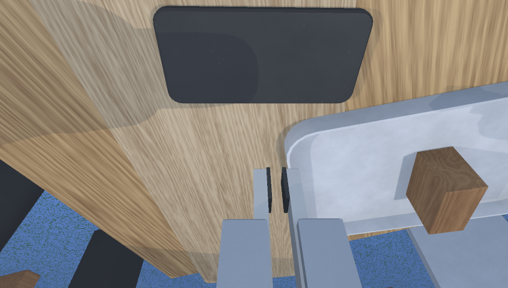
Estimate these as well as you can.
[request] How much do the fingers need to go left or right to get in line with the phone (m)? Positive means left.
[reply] +0.004
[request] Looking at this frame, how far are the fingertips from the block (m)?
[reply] 0.185
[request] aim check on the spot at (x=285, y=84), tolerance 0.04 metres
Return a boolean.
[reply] True
